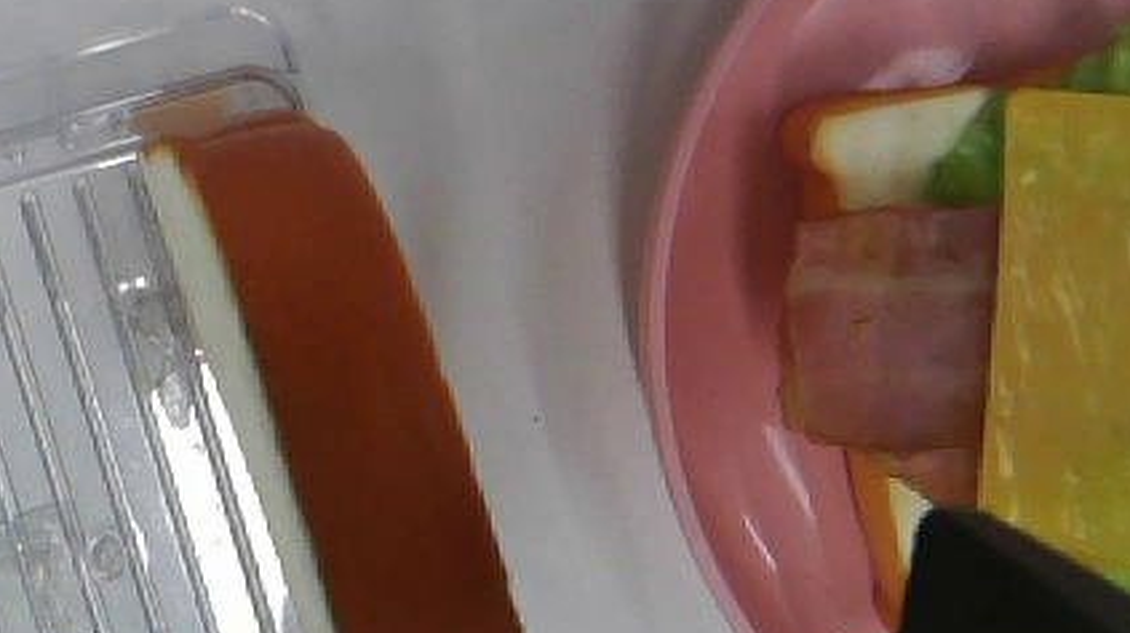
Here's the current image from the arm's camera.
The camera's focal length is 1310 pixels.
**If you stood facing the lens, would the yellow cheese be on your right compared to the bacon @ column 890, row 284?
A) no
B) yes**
A

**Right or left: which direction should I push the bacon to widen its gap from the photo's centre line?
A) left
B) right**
B

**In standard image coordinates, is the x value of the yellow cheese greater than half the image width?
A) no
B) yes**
B

